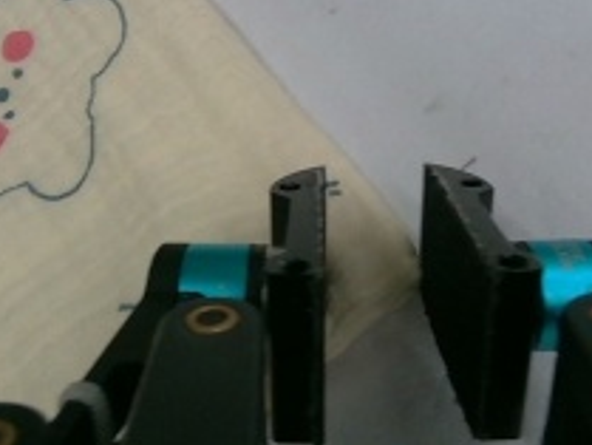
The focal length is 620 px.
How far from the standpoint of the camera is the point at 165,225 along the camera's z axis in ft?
0.402

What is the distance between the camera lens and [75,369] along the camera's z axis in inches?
4.36

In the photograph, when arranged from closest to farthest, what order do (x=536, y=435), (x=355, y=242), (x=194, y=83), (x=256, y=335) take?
(x=256, y=335) < (x=536, y=435) < (x=355, y=242) < (x=194, y=83)

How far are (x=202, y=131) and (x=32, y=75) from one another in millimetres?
49

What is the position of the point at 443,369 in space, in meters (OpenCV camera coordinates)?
(0.024, 0.024, 0.102)

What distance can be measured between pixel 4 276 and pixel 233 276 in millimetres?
68

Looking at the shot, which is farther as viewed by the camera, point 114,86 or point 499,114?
point 114,86

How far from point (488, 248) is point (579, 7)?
7.8 cm

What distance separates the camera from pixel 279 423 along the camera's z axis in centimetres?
7.5

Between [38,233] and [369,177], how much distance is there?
0.069m

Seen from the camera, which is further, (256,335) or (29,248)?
(29,248)

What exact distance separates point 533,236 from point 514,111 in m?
0.026

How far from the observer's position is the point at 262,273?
8.0 centimetres

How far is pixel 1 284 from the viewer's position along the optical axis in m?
0.125

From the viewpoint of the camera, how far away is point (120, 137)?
13.3 centimetres

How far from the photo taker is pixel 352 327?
0.107 metres

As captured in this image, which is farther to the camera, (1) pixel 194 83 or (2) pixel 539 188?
(1) pixel 194 83

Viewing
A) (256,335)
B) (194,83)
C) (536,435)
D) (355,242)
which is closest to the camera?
(256,335)

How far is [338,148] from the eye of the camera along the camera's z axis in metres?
0.122

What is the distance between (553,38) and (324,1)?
0.165ft

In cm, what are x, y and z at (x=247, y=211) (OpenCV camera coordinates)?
(-0.9, -0.2, 12.0)

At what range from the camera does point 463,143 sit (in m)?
0.117

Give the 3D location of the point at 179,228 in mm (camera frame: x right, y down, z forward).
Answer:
(-23, 1, 121)
